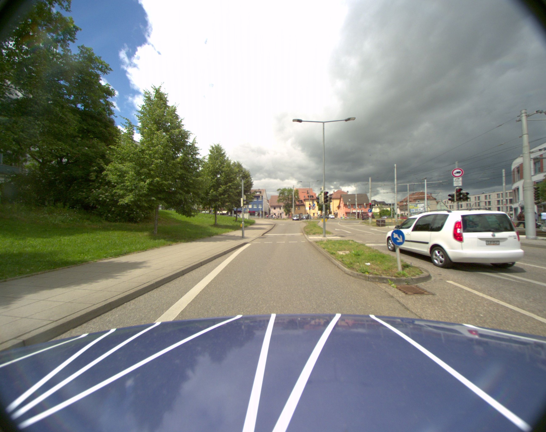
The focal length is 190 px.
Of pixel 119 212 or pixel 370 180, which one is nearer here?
pixel 119 212

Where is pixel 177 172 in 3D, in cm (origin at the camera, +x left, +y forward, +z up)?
(546, 1079, 259)

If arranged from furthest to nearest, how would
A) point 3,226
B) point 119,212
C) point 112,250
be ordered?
1. point 119,212
2. point 3,226
3. point 112,250

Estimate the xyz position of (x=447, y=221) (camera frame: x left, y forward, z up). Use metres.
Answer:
(-4.94, 5.47, -0.09)

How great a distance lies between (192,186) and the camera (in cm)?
1150

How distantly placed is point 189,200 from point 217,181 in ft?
30.2

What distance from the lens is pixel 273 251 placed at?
10159mm

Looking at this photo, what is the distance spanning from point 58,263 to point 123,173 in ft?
18.9

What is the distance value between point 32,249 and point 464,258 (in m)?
13.4

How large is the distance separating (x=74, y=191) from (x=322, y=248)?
61.2ft

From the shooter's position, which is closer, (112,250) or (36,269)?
(36,269)

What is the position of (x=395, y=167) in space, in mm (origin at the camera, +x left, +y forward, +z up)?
(-22241, 35054, 9200)

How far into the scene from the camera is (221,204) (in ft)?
64.6

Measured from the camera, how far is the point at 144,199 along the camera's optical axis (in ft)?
33.5

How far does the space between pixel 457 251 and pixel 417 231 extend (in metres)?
1.69

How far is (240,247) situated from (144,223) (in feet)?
36.6

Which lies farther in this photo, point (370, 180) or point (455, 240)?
point (370, 180)

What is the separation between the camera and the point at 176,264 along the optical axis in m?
6.38

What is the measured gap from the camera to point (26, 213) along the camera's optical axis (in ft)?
38.2

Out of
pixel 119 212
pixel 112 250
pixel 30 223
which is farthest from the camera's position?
pixel 119 212

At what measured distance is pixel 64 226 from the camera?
37.5ft

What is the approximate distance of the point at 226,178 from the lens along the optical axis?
780 inches

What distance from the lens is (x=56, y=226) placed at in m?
11.1
